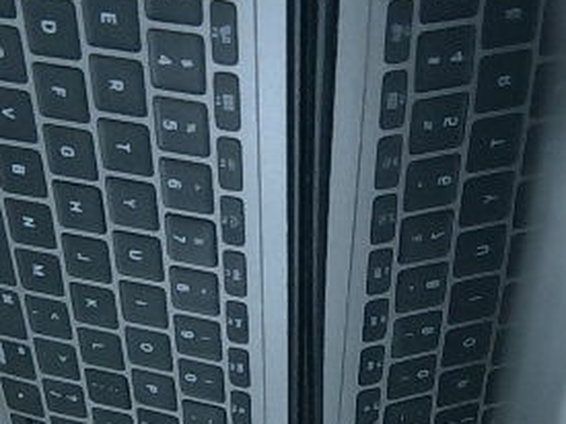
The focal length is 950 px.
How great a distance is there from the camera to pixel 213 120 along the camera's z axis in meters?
0.280

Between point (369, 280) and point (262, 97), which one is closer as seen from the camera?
point (262, 97)

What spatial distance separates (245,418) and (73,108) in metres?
0.124

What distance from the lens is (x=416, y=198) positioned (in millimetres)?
302

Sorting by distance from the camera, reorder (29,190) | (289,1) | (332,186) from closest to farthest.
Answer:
(289,1) → (332,186) → (29,190)

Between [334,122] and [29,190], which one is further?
[29,190]

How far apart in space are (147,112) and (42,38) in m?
0.036

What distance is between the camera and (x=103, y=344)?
33.3cm

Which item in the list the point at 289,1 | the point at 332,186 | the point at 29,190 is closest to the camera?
the point at 289,1

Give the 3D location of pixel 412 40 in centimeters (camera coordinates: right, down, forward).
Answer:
(3.6, -4.8, 27.3)

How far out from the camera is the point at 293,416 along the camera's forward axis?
0.333 meters

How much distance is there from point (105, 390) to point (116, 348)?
2.3 centimetres

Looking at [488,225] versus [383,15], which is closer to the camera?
[383,15]

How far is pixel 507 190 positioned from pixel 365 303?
2.35 inches

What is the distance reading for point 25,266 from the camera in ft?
1.066

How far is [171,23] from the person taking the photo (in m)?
0.268

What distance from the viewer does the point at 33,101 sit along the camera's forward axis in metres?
0.291

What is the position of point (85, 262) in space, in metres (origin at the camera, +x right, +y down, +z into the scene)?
(-0.065, 0.017, 0.316)

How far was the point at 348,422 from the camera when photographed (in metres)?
0.339

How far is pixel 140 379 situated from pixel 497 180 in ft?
0.464

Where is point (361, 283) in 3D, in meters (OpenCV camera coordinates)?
(0.025, 0.023, 0.310)

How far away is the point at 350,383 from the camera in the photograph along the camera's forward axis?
33.0 cm
